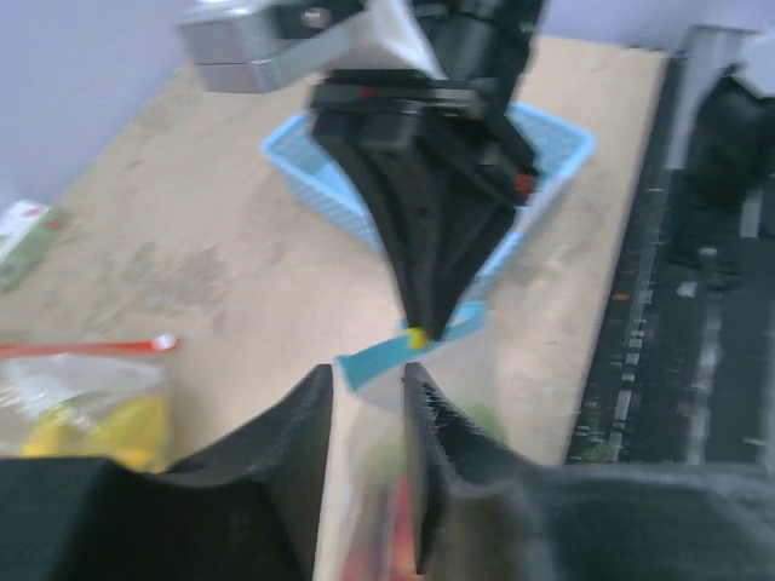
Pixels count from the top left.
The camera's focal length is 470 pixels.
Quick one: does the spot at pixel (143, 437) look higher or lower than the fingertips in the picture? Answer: Lower
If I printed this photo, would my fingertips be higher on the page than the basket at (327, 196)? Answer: No
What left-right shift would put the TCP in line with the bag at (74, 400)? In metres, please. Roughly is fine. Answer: Left: 0.24 m
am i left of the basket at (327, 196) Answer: No
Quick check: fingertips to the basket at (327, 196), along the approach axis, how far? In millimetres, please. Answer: 322 mm
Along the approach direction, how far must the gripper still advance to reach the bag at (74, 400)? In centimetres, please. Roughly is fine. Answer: 10 cm
